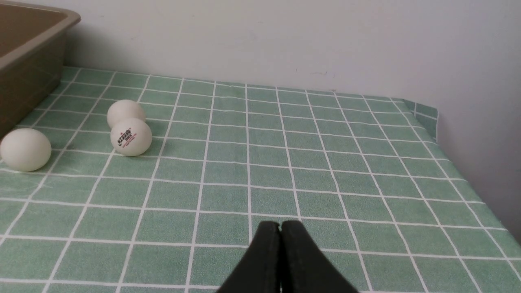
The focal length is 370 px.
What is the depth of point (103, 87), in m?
0.50
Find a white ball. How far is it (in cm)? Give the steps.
Pixel: (26, 143)
Opposite edges: (25, 128), (25, 171)
Size in pixels = 171 - 128 = 43 px
Physical size ≈ 3.9 cm
Depth = focal length * physical size / size in pixels = 370 * 3.9 / 43 = 33.6 cm
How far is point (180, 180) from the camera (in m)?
0.36
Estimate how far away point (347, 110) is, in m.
0.54
